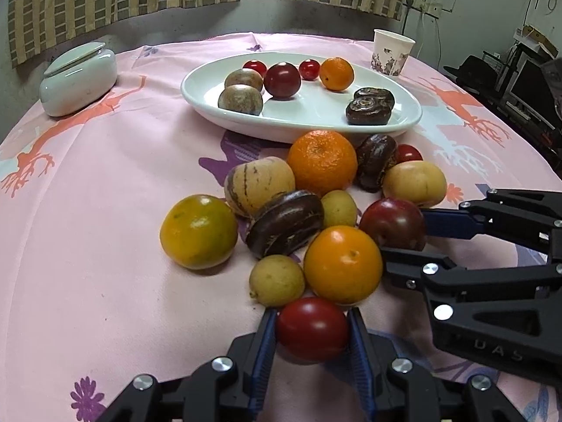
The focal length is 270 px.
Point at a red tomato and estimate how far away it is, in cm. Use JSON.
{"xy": [311, 326], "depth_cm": 10.4}
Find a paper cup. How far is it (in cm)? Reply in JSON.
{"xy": [392, 49], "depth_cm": 33.3}
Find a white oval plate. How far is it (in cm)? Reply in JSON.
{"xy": [314, 108], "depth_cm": 25.7}
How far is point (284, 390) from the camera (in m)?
0.108
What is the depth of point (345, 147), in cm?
16.1
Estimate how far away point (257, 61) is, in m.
0.272
